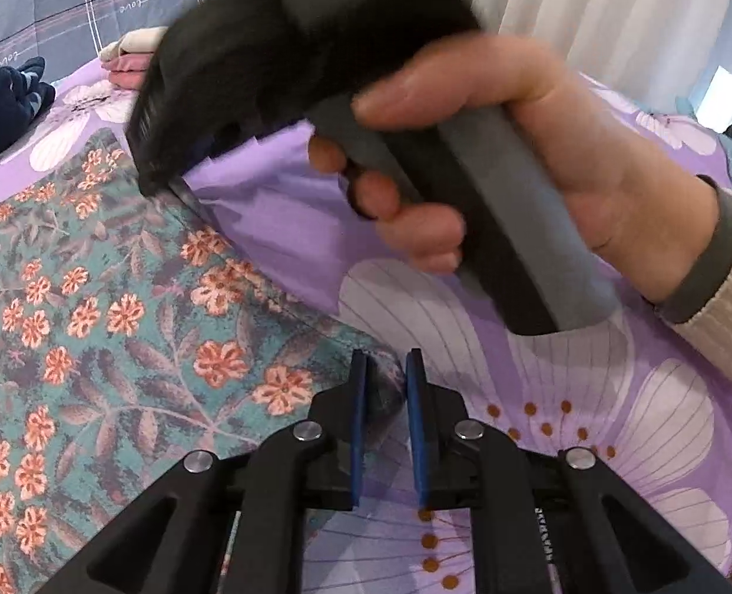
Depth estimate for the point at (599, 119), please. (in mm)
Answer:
About 75 millimeters.
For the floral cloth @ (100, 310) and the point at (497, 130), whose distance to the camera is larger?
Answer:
My answer is the floral cloth @ (100, 310).
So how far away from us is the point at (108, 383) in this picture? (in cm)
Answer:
I'd estimate 11.4 centimeters.
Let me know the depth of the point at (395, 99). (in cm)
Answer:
It's about 7.1 centimeters away.
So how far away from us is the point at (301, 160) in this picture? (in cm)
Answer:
The depth is 19.5 centimeters.
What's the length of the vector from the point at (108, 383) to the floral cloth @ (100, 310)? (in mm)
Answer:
Just about 35 millimeters.
